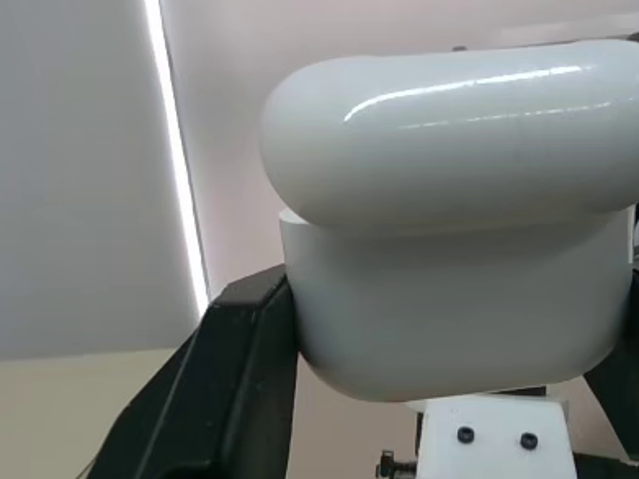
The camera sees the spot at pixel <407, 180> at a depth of 73 mm.
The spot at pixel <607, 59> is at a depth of 73 mm.
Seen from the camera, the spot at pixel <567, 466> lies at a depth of 163 mm.
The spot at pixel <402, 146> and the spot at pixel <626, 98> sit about 26 mm from each other.
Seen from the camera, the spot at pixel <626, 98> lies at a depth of 70 mm.
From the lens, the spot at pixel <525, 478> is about 161 mm away.
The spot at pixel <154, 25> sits 1092 mm from the camera.
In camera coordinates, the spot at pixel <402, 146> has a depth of 71 mm.
